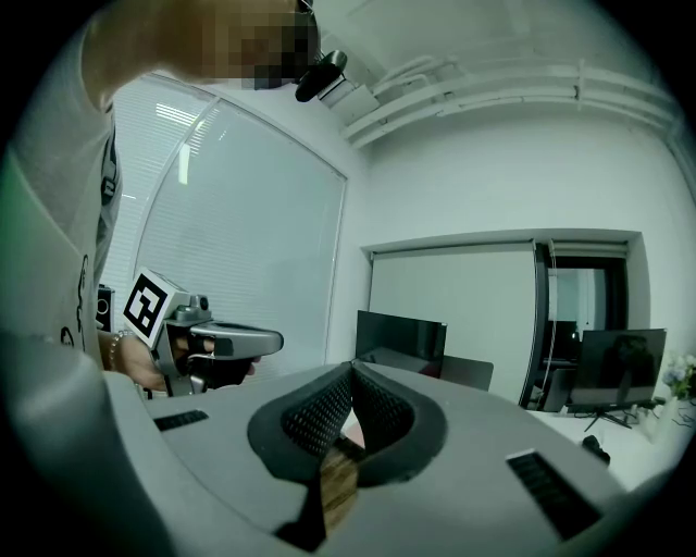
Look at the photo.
Prompt: Find the depth of the spot at pixel column 336, row 182. (in cm)
Response: 134.3

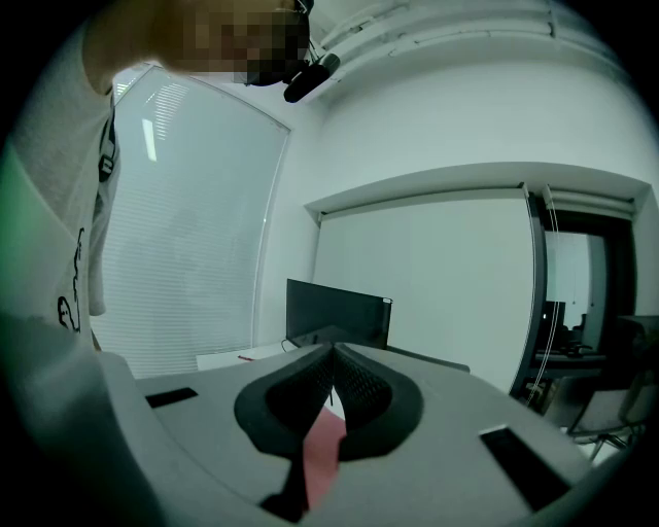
Prompt: Find the depth of the spot at pixel column 370, row 377. (in cm)
Response: 6.8

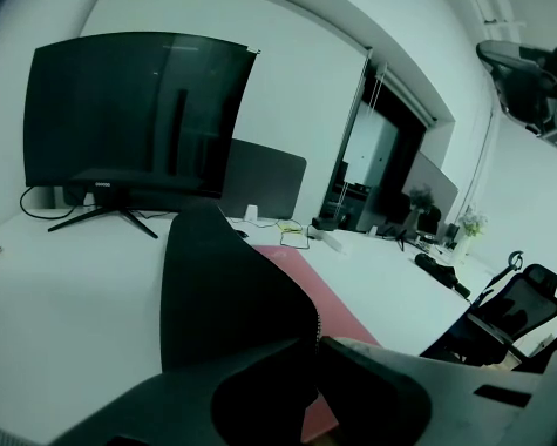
Prompt: Find the depth of the spot at pixel column 179, row 190. (in cm)
Response: 43.5

